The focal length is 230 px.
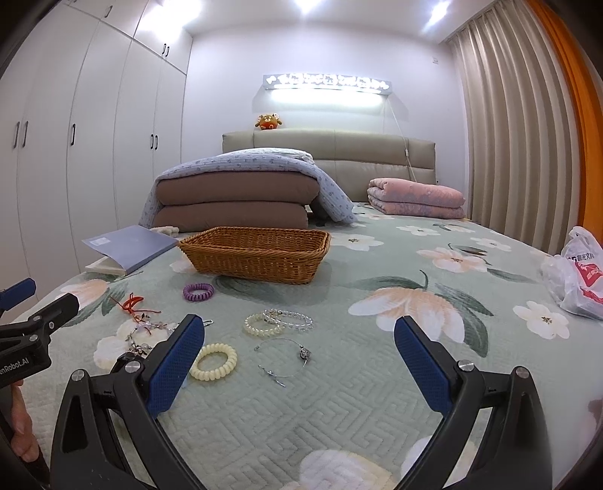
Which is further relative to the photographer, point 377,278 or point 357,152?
point 357,152

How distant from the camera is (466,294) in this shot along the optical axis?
33.9 centimetres

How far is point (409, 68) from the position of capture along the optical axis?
1590mm

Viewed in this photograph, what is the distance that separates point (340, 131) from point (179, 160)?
5.050 feet

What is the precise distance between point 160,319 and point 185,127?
227.9 cm

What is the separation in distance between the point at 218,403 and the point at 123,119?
1791 millimetres

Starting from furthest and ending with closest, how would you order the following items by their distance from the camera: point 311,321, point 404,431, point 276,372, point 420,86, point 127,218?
1. point 420,86
2. point 127,218
3. point 311,321
4. point 276,372
5. point 404,431

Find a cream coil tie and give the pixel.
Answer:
(213, 360)

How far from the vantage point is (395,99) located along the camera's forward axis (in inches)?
67.92

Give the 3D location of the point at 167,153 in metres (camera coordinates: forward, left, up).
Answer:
(1.691, 1.196, 0.869)

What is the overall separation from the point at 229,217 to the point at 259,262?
1.536 ft

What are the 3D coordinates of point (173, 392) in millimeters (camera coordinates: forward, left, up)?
(67, 49, -54)

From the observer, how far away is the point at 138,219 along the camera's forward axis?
1410 mm

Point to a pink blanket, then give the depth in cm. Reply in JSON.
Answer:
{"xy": [414, 198], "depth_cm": 126.2}

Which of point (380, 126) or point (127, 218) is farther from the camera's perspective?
point (380, 126)

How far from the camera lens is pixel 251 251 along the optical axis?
369 mm

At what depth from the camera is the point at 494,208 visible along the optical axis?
1.418m

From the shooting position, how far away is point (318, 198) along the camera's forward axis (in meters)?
0.857

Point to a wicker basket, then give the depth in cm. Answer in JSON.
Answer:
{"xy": [254, 253], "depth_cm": 36.7}

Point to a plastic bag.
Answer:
[576,273]

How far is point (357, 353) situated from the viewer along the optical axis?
0.230 metres

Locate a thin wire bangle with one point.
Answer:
[286,356]
